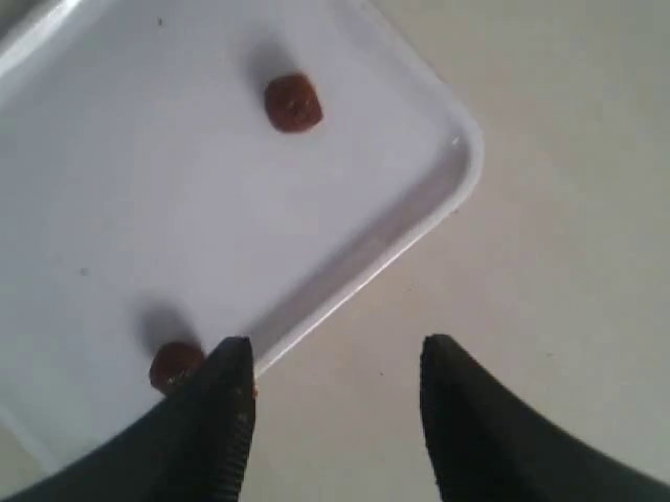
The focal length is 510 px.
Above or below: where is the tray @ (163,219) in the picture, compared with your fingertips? above
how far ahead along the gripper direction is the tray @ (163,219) 130 millimeters
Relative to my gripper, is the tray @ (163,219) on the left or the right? left
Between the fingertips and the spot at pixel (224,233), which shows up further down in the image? the fingertips
